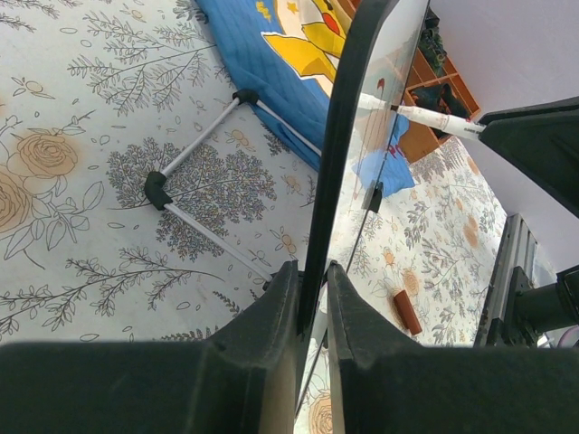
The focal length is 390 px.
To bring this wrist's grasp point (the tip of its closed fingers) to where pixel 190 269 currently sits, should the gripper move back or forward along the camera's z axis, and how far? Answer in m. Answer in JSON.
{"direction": "forward", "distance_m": 0.096}

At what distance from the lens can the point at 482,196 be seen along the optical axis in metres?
0.688

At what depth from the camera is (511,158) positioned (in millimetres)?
211

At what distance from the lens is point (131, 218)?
0.235 m

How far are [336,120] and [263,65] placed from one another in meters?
0.301

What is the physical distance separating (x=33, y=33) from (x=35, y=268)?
0.493 ft

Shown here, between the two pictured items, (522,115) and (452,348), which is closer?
(452,348)

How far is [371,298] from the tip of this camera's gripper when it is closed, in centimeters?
21.7

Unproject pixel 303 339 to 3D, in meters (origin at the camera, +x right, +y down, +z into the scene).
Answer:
(0.005, 0.039, 0.123)

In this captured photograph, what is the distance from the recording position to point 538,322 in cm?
52.1

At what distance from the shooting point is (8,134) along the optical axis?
212 millimetres

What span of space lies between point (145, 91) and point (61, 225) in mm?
121

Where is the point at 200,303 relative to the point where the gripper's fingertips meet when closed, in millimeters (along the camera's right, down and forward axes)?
(-63, 32, 90)

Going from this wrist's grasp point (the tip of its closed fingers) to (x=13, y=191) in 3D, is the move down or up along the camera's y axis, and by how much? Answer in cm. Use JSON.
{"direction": "up", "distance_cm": 3.3}

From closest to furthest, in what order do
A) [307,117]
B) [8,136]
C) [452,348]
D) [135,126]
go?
[452,348] → [8,136] → [135,126] → [307,117]

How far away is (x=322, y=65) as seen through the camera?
46.8 cm

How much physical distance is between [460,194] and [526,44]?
0.334 meters

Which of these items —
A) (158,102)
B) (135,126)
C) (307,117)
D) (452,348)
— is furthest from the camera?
(307,117)

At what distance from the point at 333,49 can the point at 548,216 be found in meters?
0.607

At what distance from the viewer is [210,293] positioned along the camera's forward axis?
0.808ft

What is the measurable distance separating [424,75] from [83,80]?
52.2 centimetres

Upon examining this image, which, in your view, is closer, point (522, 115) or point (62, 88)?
point (522, 115)

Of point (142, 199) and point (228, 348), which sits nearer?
point (228, 348)

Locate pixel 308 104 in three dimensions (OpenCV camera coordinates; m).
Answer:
(0.019, -0.110, 0.379)

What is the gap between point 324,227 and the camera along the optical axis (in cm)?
10.6

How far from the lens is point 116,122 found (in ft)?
0.845

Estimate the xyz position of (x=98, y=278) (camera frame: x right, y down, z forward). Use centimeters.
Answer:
(-9.9, 3.2, 20.9)
